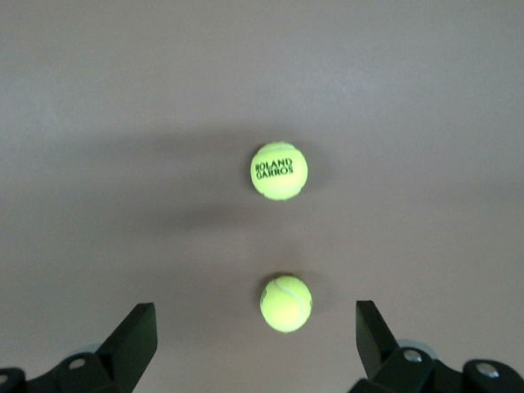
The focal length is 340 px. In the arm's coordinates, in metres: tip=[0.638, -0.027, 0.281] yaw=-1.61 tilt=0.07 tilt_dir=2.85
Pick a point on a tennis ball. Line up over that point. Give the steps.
Tennis ball: pixel (287, 296)
Spot straight below the gripper: (270, 198)
Gap right in the image: about 0.019 m
Gap up in the image: about -0.127 m
Image right, in the arm's axes = (cos(yaw), sin(yaw)) = (cos(-1.61), sin(-1.61)) = (-0.039, -0.999)
Image up, in the arm's axes = (-sin(yaw), cos(yaw)) = (0.999, -0.039)
Move = gap right * image right + gap up * image up = 0.019 * (-0.039, -0.999) + (-0.127) * (0.999, -0.039) = (-0.128, -0.014) m
New position = tip + move = (0.638, -0.027) + (-0.128, -0.014) = (0.510, -0.041) m
Distance to move = sqrt((-0.128)^2 + (-0.014)^2) = 0.129 m
Lined up before moving (within 0.02 m)? 0.129 >= 0.02, so no
